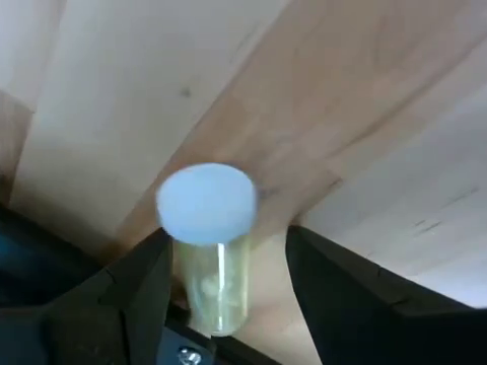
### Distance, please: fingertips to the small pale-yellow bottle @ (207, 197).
19 mm.

